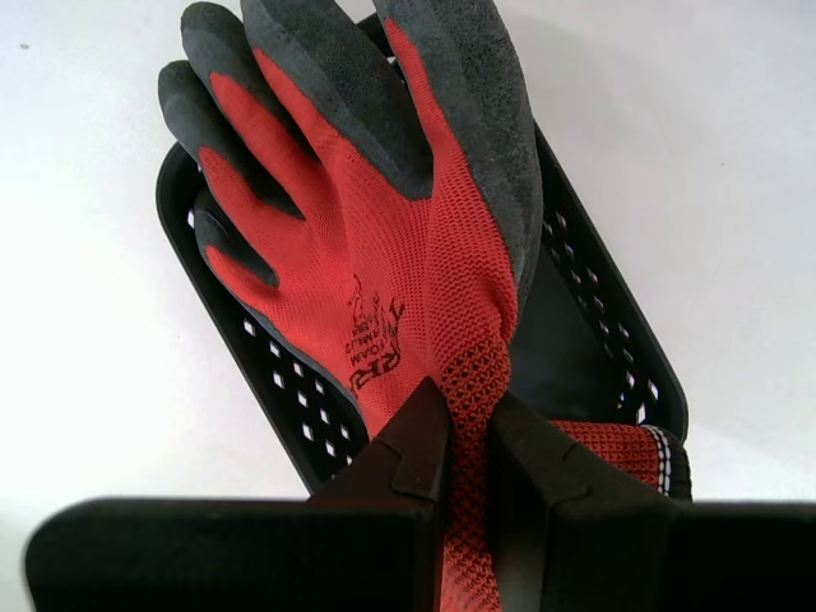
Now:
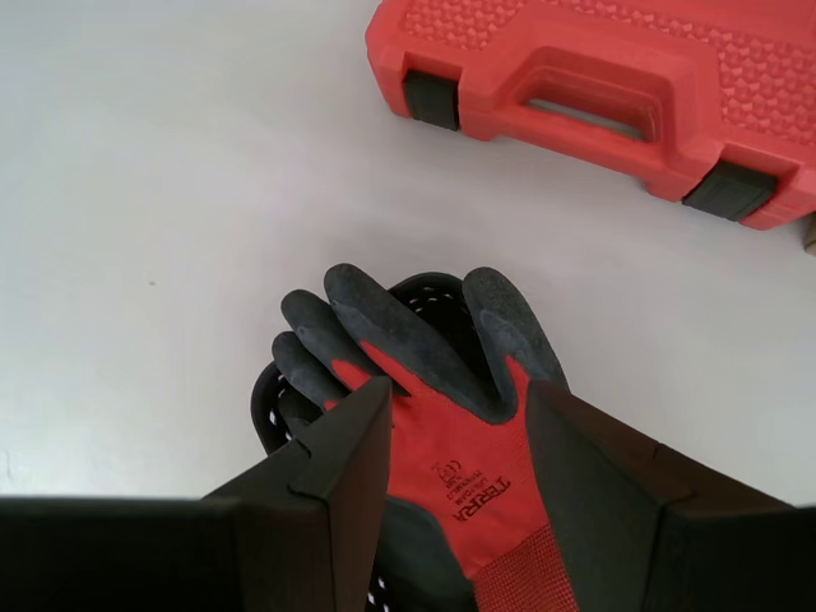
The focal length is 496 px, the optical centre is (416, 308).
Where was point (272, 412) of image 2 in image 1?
[190, 213]
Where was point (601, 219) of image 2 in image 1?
out of view
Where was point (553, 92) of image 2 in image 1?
out of view
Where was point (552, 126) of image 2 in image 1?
out of view
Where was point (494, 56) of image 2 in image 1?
out of view
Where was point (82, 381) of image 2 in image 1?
out of view
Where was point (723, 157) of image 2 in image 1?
out of view
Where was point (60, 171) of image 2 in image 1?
out of view
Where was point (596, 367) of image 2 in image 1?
[633, 173]
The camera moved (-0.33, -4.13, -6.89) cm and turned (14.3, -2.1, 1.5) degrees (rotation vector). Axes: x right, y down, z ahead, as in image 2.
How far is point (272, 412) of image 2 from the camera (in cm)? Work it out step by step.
Same point in image 1: (190, 213)
Lens distortion: small
Corrected for the turn = (190, 213) rotated by (-14.3, 2.1, -1.5) degrees = (214, 344)
Disparity in y = 344 − 412 = -68 px
Pixels from centre = 344 − 308 = 36 px
Depth = (focal length × move down − pixels from centre × move ahead) ÷ disparity = (496 × (-4.13) − 36 × (-6.89)) ÷ (-68) = (-2048.48 − (-248.04)) ÷ (-68) = -1800.44 ÷ (-68) = 26.5 cm
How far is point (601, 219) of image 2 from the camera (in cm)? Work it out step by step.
Same point in image 1: out of view, so can't triangulate
Estimated depth ≈ 29.6 cm
